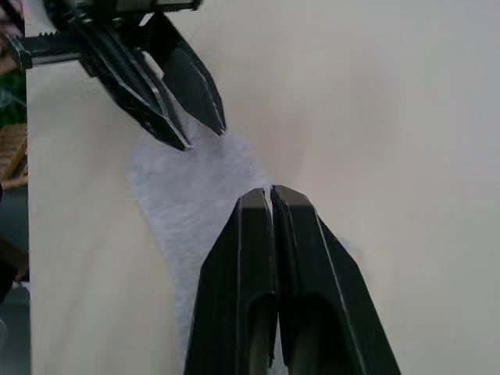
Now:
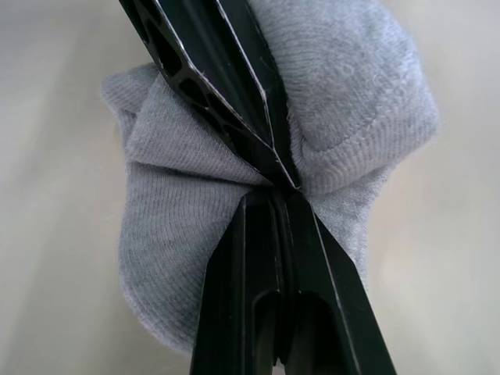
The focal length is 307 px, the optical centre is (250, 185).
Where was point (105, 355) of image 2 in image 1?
out of view
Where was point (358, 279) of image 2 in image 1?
on the gripper
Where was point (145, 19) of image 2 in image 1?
moved
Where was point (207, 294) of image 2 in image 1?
on the gripper
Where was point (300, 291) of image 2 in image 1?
on the gripper
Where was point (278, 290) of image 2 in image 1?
on the gripper
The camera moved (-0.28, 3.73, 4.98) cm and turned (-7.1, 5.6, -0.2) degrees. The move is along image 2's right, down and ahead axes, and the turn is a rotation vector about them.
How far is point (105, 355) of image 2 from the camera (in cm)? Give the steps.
Same point in image 1: out of view, so can't triangulate
Depth ≈ 7.4 cm
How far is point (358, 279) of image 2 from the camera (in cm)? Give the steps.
Same point in image 1: it moves with the camera, so can't triangulate
Depth ≈ 6.1 cm
